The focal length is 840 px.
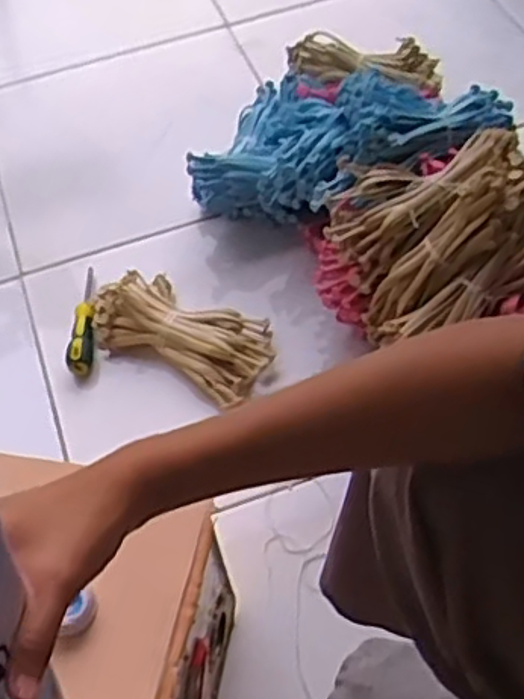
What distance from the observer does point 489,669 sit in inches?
17.98

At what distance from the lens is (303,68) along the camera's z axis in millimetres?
1159

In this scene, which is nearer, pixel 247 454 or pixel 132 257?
pixel 247 454

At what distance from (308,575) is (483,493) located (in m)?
0.400

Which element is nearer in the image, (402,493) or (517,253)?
(402,493)

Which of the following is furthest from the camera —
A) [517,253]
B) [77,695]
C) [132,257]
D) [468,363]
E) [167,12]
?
[167,12]

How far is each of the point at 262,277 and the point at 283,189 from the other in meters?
0.174

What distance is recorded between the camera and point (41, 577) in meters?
0.349

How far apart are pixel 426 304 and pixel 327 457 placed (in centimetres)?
44.7

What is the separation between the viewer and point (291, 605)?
2.530 feet

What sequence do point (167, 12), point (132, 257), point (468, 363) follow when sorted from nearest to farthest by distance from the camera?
point (468, 363), point (132, 257), point (167, 12)

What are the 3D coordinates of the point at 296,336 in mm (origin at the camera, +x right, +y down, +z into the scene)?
(46, -16, 1133)

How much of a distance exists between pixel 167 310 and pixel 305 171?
21.1 centimetres

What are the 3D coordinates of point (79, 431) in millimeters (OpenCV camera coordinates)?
(-200, 92, 926)

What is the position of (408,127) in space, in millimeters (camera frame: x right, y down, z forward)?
(149, -223, 873)

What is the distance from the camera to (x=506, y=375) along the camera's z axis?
392 mm

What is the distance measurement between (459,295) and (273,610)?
0.345 meters

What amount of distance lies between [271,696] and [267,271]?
1.785 ft

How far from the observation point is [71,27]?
5.197 feet

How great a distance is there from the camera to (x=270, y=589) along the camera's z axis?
78.0cm

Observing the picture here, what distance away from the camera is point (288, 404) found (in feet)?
1.300

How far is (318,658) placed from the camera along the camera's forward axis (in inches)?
29.16

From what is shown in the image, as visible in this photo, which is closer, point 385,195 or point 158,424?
point 385,195
